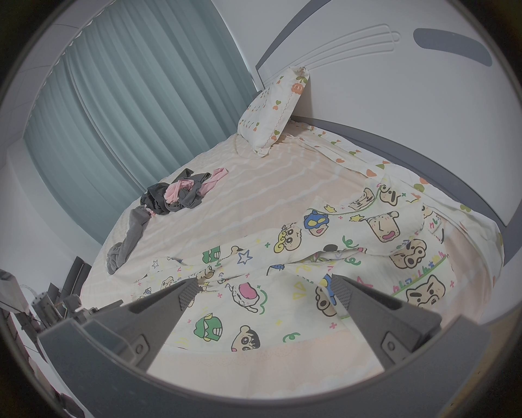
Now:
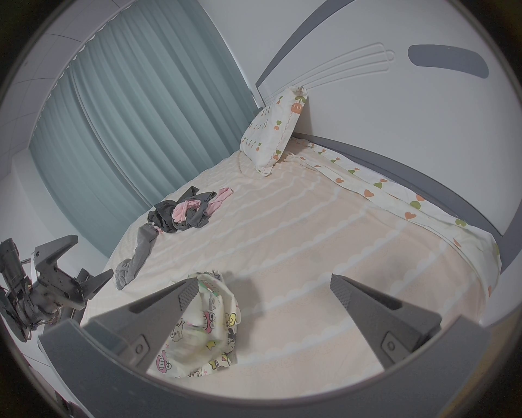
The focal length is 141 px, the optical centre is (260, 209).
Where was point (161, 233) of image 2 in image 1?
[153, 215]
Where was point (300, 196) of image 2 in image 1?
[299, 175]
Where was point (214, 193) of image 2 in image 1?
[209, 174]
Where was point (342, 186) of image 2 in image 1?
[343, 165]
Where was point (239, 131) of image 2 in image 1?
[238, 116]
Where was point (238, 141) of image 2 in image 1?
[236, 125]
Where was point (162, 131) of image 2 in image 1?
[157, 113]
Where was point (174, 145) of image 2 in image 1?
[169, 128]
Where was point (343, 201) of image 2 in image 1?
[344, 180]
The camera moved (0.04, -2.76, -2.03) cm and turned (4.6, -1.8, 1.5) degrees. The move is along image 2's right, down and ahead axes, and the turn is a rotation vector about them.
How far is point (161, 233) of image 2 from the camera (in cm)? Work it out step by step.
Match in image 1: (153, 215)
Lens distortion: too large to triangulate
Depth ~ 64.1 cm
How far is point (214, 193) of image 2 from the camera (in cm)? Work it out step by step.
Match in image 1: (209, 174)
Lens distortion: small
With the camera's turn undone = (209, 174) rotated by (-4.6, 1.8, -1.5) degrees = (214, 187)
Shift in y = 187 - 193 = -6 px, too small to triangulate
Depth ~ 66.3 cm
